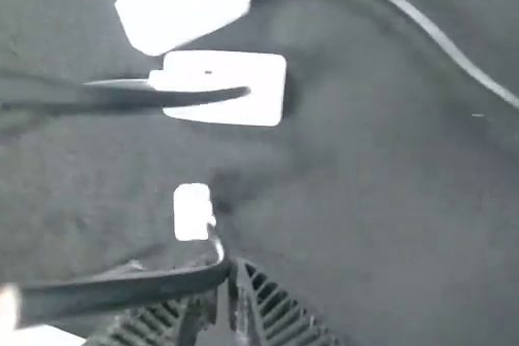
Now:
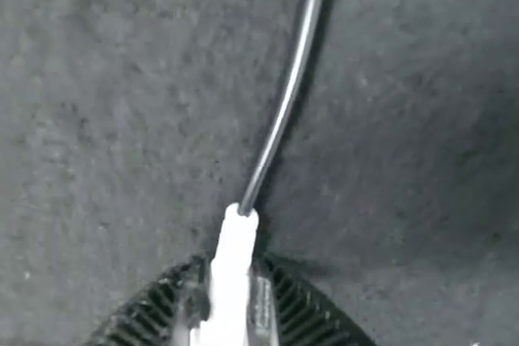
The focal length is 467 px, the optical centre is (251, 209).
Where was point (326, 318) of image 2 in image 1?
on the gripper
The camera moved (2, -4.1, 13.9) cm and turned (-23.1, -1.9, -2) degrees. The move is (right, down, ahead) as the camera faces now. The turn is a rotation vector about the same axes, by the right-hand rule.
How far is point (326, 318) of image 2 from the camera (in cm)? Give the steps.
Same point in image 1: it moves with the camera, so can't triangulate
Estimated depth ≈ 10.1 cm
